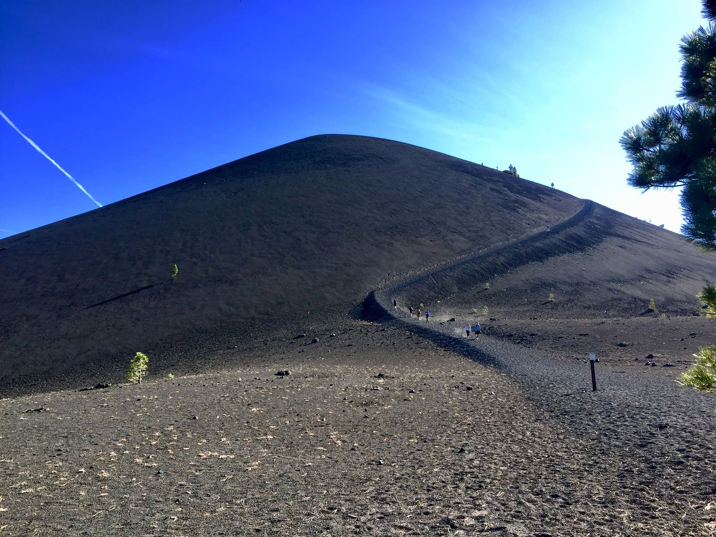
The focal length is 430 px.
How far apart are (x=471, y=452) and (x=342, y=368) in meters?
9.37

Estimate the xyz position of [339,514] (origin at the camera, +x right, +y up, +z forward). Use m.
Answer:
(-0.19, -2.48, 4.35)

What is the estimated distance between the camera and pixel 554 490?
476 cm

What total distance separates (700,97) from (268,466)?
6738mm

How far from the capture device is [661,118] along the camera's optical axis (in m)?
4.82

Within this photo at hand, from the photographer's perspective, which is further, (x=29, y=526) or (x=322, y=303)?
(x=322, y=303)

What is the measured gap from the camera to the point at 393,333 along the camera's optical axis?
2127 centimetres

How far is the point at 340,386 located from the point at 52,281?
1230 inches

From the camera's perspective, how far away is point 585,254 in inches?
1548

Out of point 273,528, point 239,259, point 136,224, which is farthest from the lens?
point 136,224

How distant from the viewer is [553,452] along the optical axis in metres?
6.00

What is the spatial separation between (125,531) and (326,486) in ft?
6.87

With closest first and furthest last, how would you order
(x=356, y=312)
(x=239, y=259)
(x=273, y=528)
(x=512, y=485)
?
(x=273, y=528) → (x=512, y=485) → (x=356, y=312) → (x=239, y=259)

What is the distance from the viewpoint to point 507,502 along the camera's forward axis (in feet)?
14.7

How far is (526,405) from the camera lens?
8.88 m

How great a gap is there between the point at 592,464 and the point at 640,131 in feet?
13.5

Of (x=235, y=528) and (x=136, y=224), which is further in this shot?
(x=136, y=224)

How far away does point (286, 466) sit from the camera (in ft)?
19.1

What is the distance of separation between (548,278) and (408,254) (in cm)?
1137

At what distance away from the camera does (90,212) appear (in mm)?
51188

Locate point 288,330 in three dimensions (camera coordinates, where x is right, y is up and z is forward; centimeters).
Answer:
(-389, -352, 2427)

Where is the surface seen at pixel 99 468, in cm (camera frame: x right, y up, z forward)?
(-341, -264, 570)
